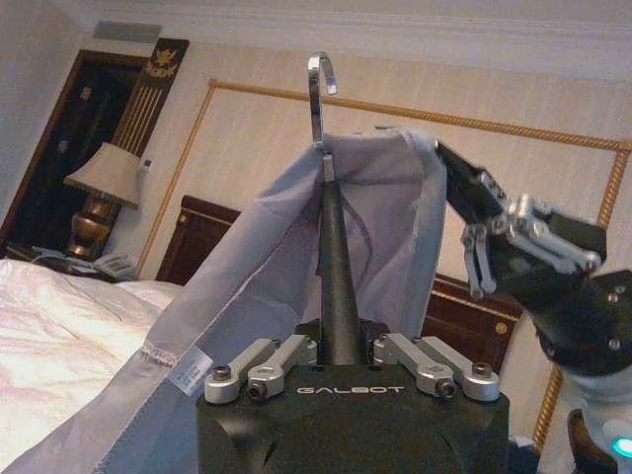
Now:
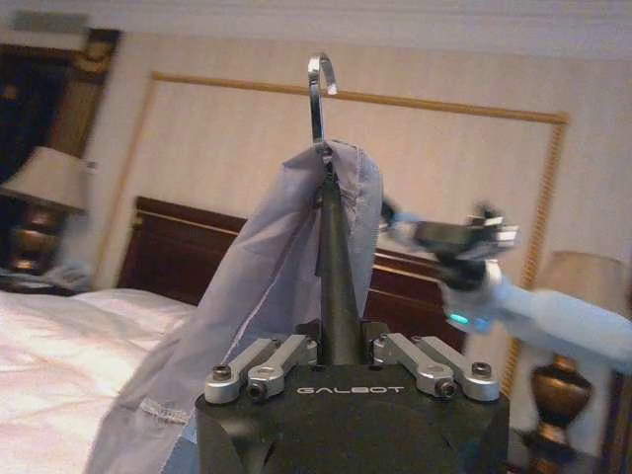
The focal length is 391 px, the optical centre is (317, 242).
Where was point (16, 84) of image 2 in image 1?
[91, 86]
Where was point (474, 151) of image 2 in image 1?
[524, 175]
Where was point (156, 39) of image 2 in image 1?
[218, 49]
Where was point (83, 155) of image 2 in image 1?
[142, 154]
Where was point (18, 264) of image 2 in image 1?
[73, 249]
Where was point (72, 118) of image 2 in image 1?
[136, 119]
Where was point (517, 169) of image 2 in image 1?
[571, 196]
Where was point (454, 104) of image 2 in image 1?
[507, 125]
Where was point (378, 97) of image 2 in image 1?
[428, 114]
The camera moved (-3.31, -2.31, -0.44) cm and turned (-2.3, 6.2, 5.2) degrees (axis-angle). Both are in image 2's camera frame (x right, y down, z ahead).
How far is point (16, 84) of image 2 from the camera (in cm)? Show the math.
Match in image 1: (91, 86)
Lens distortion: small
Without the rotation = (91, 86) rotated by (2.3, -6.2, -5.2) degrees = (10, 80)
Disparity in x = 10 - 16 = -6 px, too small to triangulate
Depth by eye: about 302.4 cm
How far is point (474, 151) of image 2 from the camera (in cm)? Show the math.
Match in image 1: (524, 175)
Lens distortion: small
Without the rotation = (524, 175) rotated by (2.3, -6.2, -5.2) degrees = (467, 146)
Disparity in x = 467 - 474 = -7 px, too small to triangulate
Depth by eye: about 190.0 cm
